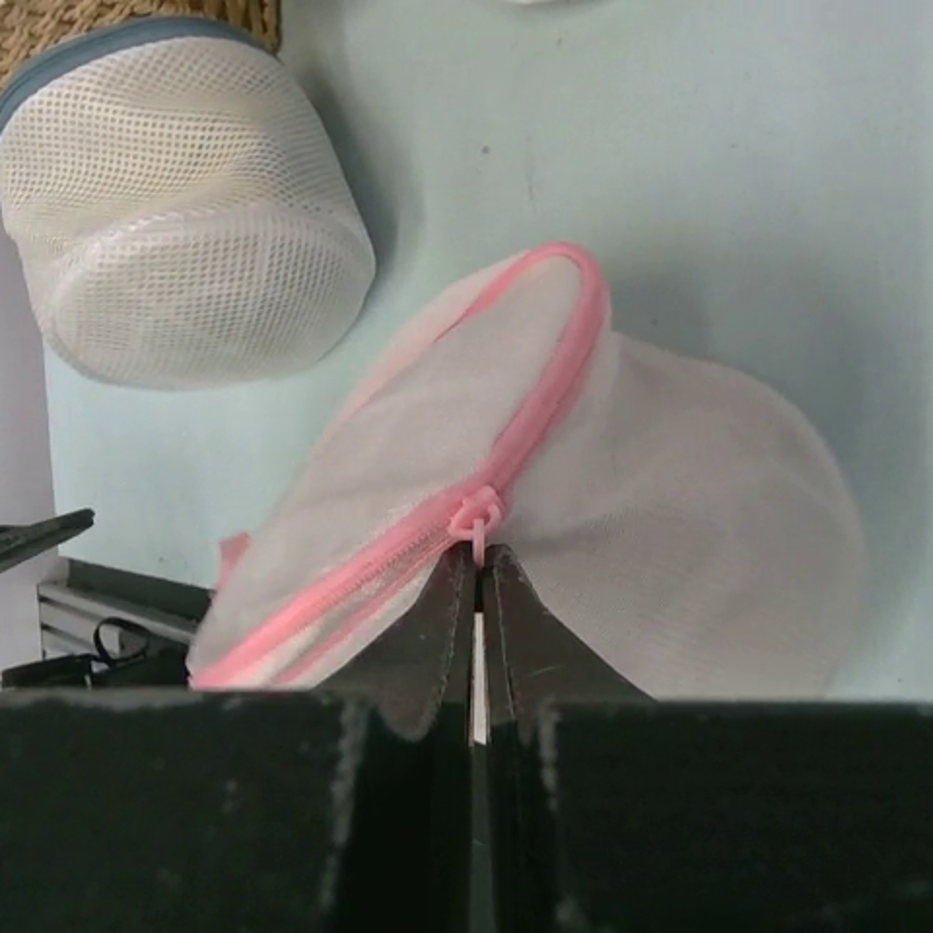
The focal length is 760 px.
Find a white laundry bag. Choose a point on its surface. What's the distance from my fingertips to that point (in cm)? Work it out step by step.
Where the fingertips would meet: pixel (480, 558), depth ≈ 14.9 cm
White laundry bag: pixel (181, 222), depth ≈ 31.6 cm
Forward = object depth − fingertip depth = 31.6 − 14.9 = 16.7 cm
Right of the fingertips ≈ -12.7 cm
Down from the fingertips ≈ -12.1 cm
Distance = √(forward² + right² + down²) = √(16.7² + (-12.7)² + (-12.1)²) = 24.2 cm
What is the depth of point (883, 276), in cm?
25.5
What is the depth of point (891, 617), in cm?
26.2
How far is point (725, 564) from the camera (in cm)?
19.3
